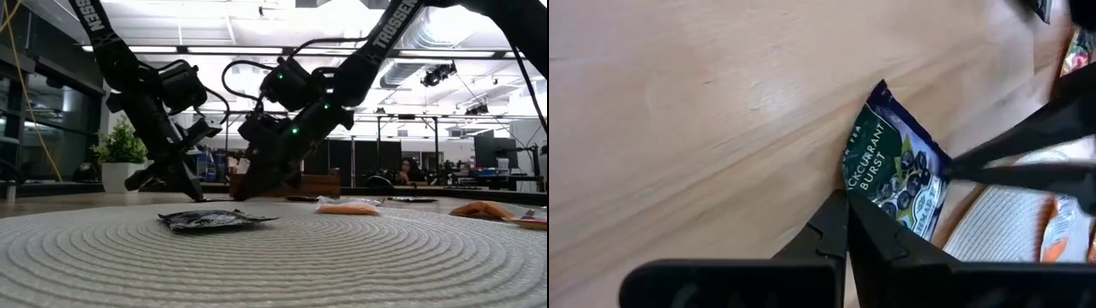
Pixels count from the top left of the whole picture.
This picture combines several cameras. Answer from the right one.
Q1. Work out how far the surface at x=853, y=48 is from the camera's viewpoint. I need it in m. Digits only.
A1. 0.10

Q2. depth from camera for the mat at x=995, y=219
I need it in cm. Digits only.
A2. 18

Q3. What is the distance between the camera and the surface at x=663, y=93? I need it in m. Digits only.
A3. 0.07

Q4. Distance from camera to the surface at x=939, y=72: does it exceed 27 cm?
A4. Nope

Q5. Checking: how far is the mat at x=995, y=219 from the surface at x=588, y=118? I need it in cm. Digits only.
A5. 21

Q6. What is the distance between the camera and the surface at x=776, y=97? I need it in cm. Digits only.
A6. 9

